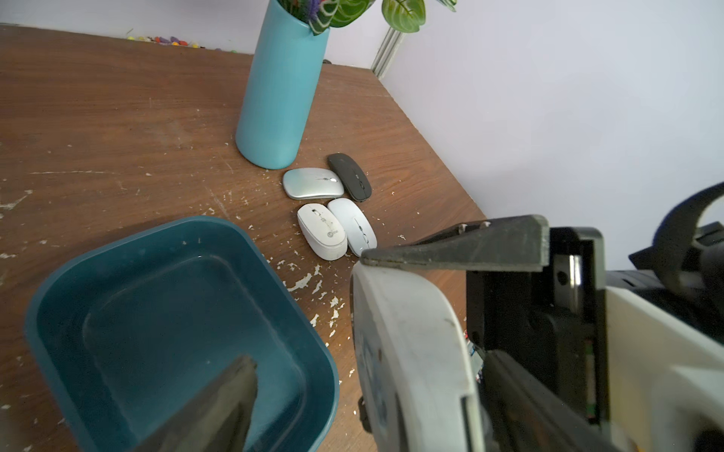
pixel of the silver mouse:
column 313, row 183
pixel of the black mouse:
column 349, row 176
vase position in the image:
column 279, row 89
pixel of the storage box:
column 176, row 332
